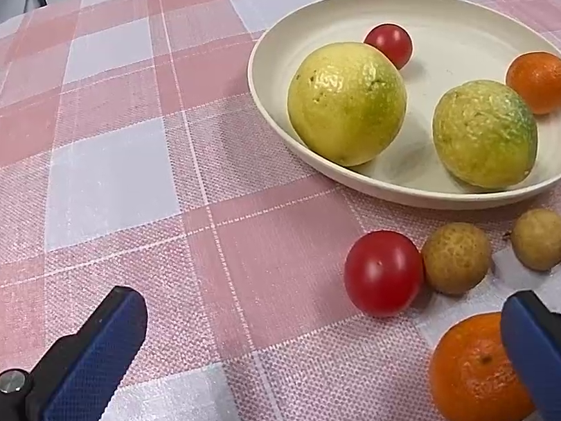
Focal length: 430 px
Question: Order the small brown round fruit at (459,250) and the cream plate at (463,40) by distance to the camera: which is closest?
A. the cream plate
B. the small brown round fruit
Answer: B

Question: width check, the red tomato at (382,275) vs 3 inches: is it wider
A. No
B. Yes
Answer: A

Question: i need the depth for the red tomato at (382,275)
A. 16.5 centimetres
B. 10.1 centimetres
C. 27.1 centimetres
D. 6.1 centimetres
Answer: A

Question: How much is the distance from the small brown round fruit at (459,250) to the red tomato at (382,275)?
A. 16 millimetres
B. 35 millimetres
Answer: B

